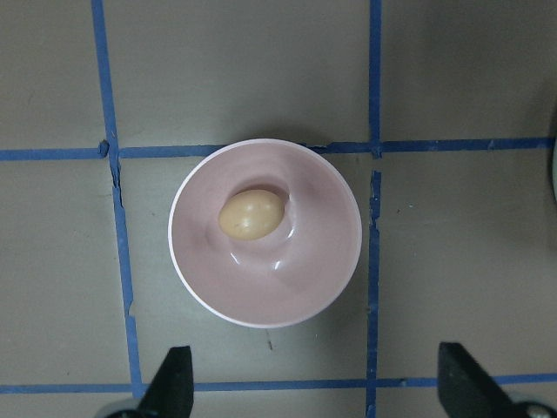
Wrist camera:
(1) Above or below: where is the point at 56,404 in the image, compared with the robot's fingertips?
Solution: below
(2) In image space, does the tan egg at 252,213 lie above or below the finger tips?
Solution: above
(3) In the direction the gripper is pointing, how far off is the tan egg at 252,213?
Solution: around 186 mm
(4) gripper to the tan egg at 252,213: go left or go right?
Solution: left
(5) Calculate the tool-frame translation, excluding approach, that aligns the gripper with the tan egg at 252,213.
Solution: left by 38 mm, up by 34 mm
